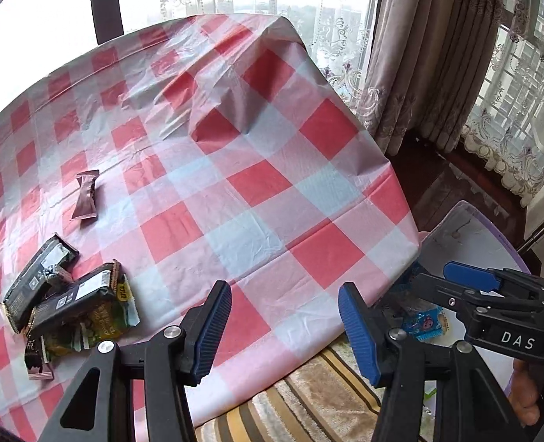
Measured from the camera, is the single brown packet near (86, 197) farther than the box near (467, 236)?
no

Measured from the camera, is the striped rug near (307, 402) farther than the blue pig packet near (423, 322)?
no

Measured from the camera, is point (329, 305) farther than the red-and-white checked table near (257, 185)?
no

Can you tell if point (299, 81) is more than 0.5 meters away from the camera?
no

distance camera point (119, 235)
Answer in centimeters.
22.7 centimeters, roughly.

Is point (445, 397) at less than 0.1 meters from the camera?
yes

